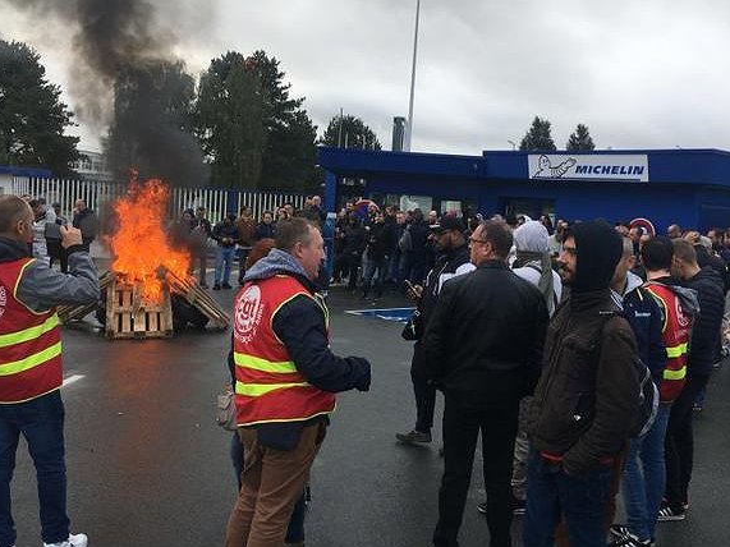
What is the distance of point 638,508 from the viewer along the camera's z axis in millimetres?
3995

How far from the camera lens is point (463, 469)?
150 inches

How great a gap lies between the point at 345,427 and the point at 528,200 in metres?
16.1

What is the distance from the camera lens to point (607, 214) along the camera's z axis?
19375 millimetres

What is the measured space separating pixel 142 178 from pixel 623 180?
499 inches

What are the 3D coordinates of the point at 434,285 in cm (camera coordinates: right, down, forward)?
(53, 9, 533)

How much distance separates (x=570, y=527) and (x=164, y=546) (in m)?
2.29

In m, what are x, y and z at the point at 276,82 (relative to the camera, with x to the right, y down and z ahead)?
(-7.78, -16.87, 61.65)

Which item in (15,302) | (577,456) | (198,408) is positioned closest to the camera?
(577,456)

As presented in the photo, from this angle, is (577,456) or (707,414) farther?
(707,414)

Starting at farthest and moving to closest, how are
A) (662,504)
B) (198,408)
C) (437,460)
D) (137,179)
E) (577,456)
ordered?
(137,179) > (198,408) > (437,460) > (662,504) > (577,456)

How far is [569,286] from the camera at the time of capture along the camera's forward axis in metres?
3.07

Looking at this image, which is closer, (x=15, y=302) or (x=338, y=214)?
(x=15, y=302)

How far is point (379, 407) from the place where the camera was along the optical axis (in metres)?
6.88

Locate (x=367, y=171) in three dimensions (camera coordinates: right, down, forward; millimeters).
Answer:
(82, -3174, 21753)

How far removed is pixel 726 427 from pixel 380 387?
3533mm

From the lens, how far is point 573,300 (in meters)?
3.06

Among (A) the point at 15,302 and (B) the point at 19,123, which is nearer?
(A) the point at 15,302

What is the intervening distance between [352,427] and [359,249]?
32.6 feet

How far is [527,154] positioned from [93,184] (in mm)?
13485

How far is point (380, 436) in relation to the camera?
19.7 feet

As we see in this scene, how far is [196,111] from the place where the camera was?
47849 mm

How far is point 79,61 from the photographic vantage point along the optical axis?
13.0 meters
